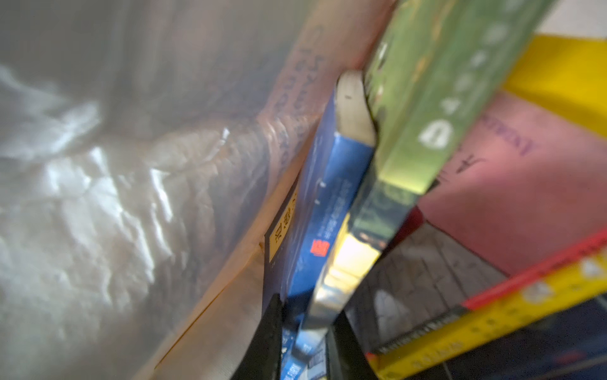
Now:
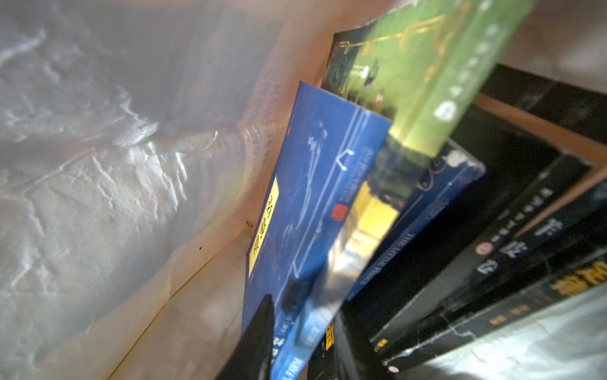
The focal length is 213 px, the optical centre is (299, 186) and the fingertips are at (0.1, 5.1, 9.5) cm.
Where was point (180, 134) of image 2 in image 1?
[164, 134]
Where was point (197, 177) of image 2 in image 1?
[191, 209]
